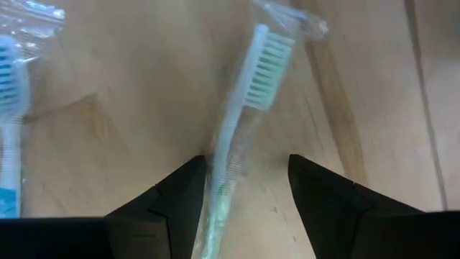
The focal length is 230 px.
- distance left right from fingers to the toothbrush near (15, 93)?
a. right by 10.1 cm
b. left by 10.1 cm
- b
